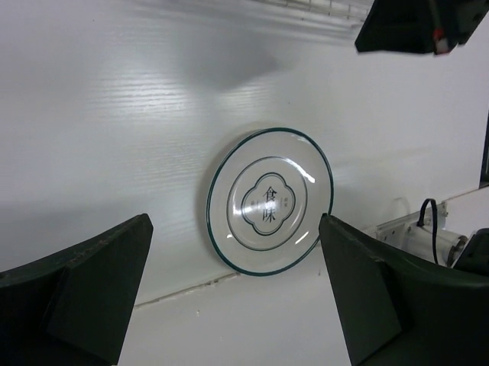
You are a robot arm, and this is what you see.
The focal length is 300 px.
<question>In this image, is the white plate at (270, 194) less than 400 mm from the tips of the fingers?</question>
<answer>yes</answer>
